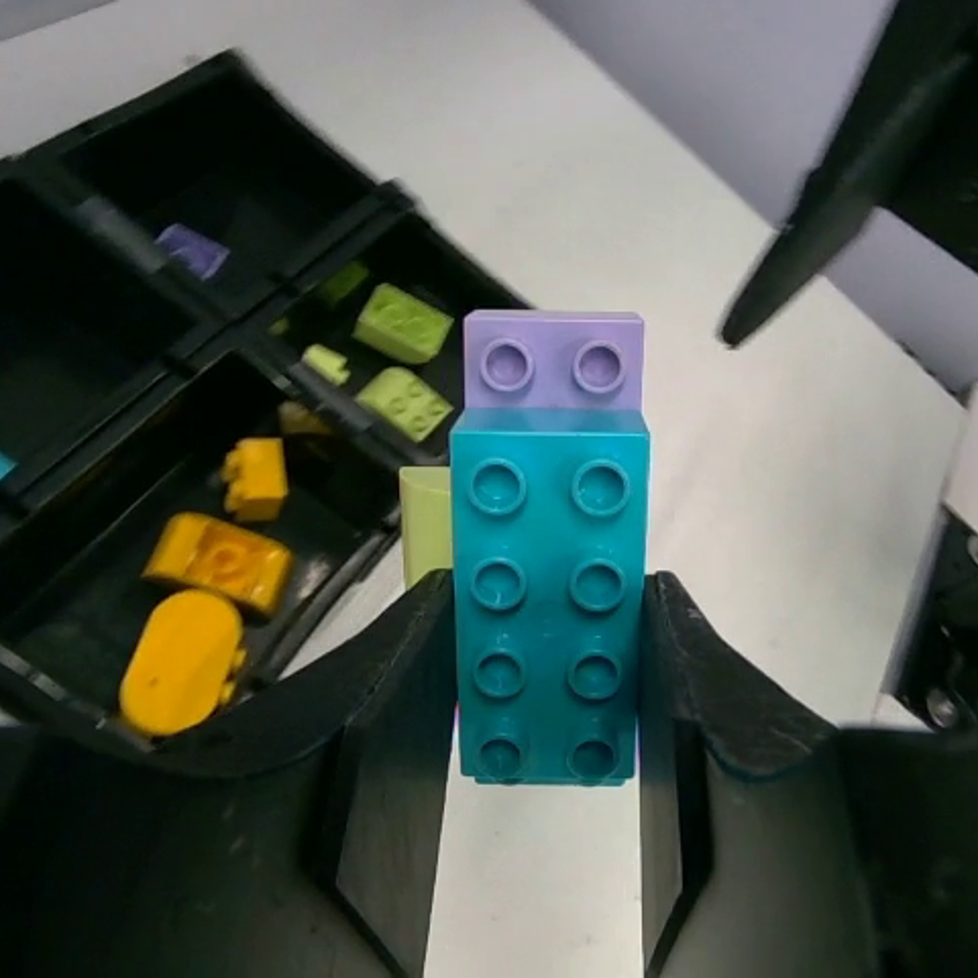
**How wide is the orange lego at 202,551 where the fingers would close on it? I need it in cm.**
Roughly 3.2 cm.

**Give me the range from the camera to the purple lego at 524,357. I need it in cm.**
Roughly 13.3 cm.

**Need to know how long the orange lego at 202,551 is before moving on. I need it in cm.**
Roughly 6.0 cm.

